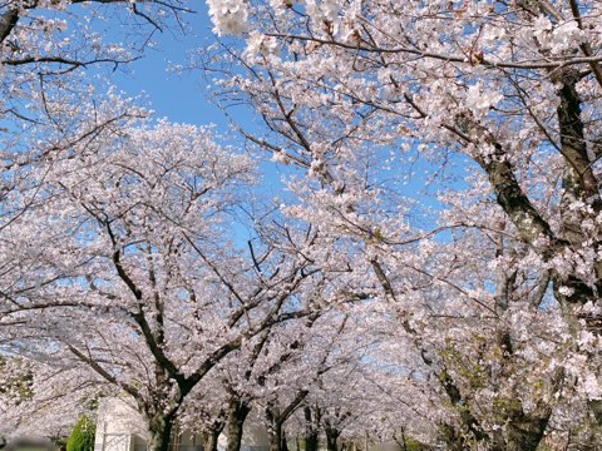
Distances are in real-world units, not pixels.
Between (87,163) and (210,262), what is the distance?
4281mm

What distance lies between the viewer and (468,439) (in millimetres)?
7549

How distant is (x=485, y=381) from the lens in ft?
22.5

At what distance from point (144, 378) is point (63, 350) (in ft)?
6.11

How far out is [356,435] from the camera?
29639 mm

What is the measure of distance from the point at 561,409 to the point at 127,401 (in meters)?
13.0

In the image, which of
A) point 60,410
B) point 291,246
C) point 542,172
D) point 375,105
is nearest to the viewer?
point 375,105

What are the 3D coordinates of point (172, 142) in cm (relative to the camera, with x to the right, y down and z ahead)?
(-288, -187, 1339)

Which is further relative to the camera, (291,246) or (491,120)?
(291,246)

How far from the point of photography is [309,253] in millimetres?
9663

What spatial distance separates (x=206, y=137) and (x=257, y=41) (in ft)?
37.7

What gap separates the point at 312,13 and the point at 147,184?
8.47 m

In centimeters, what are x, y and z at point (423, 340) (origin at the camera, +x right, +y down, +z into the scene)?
(157, 147, 765)

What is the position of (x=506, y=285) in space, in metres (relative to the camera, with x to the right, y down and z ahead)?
(2.51, 0.73, 7.28)

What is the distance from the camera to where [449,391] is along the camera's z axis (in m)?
7.62

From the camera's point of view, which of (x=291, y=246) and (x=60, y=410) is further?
(x=60, y=410)

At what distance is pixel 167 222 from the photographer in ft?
31.9

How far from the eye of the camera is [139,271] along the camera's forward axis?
10542 millimetres

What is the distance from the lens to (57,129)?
22.3 feet

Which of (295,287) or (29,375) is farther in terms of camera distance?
(29,375)

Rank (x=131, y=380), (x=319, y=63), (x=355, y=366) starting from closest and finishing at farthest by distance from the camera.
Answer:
(x=319, y=63) → (x=131, y=380) → (x=355, y=366)

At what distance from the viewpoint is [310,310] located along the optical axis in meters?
10.1

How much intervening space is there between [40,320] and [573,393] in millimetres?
5793
